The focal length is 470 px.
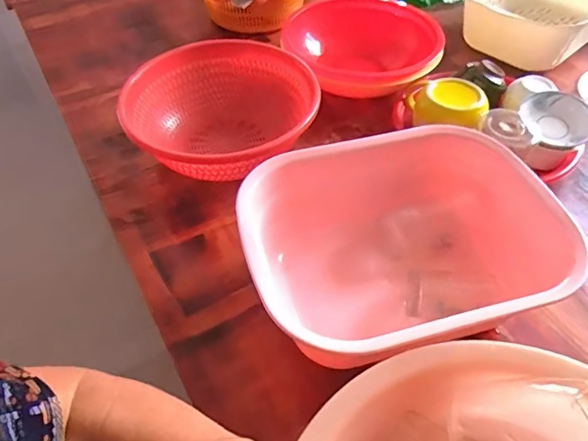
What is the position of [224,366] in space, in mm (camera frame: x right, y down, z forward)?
(-70, 146, 475)

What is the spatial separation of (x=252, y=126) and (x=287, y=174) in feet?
0.718

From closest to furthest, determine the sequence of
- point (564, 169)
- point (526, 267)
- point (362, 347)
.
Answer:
point (362, 347) < point (526, 267) < point (564, 169)

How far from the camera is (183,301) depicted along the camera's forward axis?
1.726 ft

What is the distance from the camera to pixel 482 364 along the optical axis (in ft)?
1.234

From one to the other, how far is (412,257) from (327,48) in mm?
439

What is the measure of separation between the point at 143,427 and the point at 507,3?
3.254 ft

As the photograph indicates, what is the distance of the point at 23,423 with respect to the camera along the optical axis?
0.890 feet

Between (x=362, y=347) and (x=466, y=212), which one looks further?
(x=466, y=212)

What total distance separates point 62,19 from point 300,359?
88.3 centimetres

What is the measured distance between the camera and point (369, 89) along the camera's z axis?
736 millimetres

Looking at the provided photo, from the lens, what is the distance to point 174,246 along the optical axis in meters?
0.579

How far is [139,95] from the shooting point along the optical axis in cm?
65.2

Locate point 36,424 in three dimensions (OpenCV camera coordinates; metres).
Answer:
(-0.151, 0.119, 0.277)

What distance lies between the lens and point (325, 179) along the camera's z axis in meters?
0.537

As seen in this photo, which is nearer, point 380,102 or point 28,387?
point 28,387

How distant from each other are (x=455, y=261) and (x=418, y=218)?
6.7 cm

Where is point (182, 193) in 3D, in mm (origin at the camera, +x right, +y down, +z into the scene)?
(-149, -36, 628)

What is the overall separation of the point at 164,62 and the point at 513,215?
20.15 inches

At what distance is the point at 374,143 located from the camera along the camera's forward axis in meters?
0.530

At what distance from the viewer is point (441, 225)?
0.552 m

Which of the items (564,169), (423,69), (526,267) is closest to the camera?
(526,267)

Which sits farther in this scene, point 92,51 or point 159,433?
point 92,51
